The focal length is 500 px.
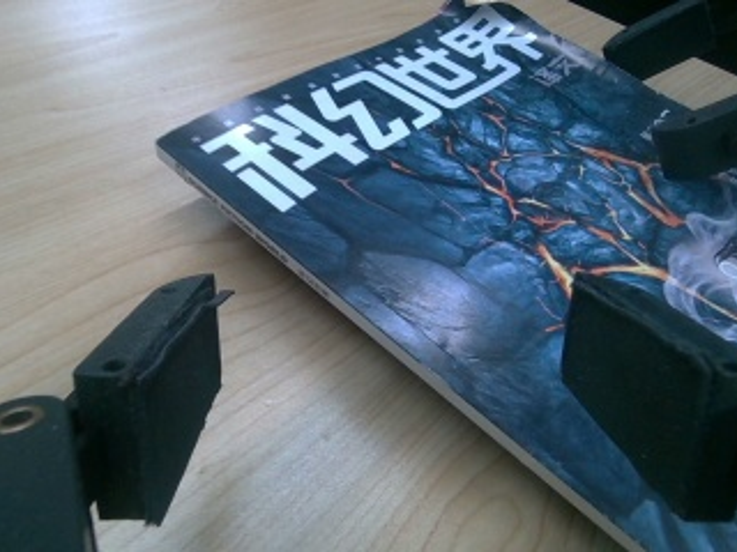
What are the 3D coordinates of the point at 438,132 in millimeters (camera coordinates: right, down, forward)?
(27, -57, 198)

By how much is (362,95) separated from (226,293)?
106mm

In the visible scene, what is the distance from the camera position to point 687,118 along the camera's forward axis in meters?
0.171

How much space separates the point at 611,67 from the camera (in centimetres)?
24.2

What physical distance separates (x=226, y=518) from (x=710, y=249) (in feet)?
0.578

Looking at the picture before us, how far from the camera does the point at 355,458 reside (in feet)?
0.429

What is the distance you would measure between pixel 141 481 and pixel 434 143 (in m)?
0.160

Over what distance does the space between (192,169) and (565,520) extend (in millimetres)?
153

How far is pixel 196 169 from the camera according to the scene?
166 millimetres

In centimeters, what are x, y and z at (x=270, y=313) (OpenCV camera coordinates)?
(-3.1, 1.2, 15.6)

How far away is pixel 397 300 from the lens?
0.482 feet

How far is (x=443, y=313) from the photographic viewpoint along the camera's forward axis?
146 mm

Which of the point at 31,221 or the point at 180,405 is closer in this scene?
the point at 180,405

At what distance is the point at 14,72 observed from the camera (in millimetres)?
216

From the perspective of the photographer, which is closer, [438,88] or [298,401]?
[298,401]

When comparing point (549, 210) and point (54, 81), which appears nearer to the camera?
point (549, 210)

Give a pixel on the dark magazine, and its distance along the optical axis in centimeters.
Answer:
(494,217), 17.3 centimeters

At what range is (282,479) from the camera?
0.124m
